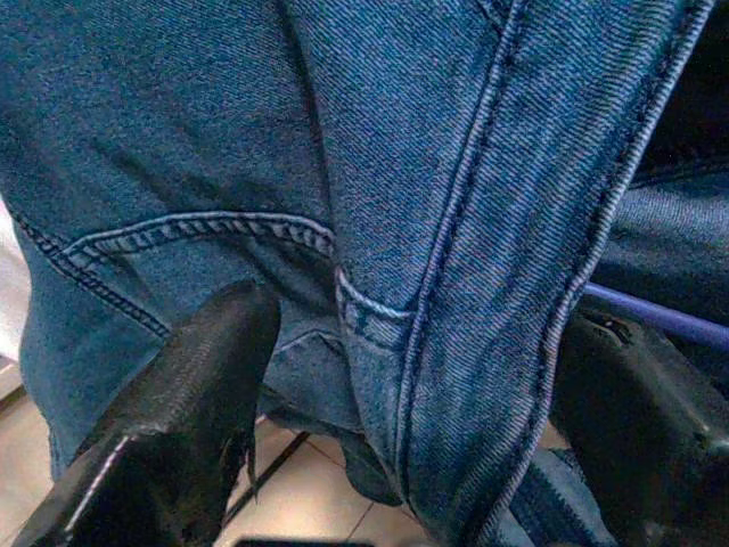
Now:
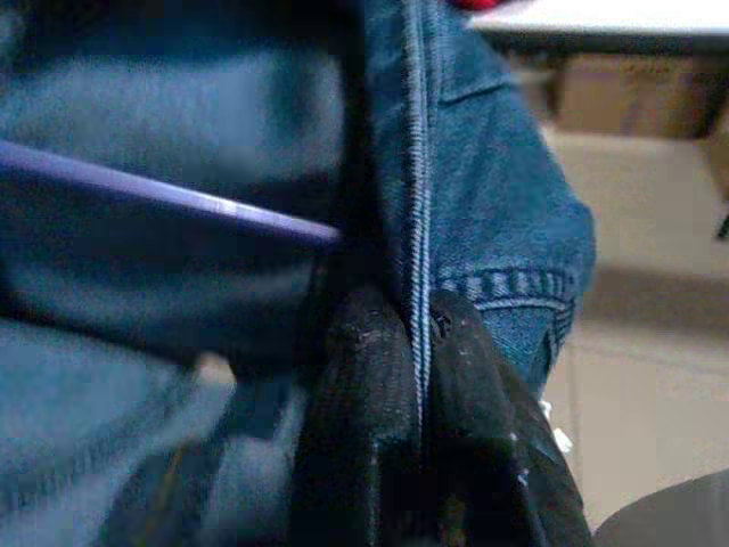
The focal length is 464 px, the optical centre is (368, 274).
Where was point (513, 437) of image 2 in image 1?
on the gripper
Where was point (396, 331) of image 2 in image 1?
on the gripper
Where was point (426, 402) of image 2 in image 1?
on the gripper
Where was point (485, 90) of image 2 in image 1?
out of view
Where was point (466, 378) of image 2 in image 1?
on the gripper
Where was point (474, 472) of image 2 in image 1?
on the gripper
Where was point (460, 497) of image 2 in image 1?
on the gripper
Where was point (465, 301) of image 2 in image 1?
on the gripper
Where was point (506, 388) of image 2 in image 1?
on the gripper
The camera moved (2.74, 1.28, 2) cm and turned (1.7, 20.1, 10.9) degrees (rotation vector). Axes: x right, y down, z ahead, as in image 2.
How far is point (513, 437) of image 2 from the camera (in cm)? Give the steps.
Match in image 1: it moves with the camera, so can't triangulate
Depth by eye ≈ 5.9 cm
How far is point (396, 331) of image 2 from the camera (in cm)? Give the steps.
Match in image 1: it moves with the camera, so can't triangulate
Depth by eye ≈ 7.1 cm
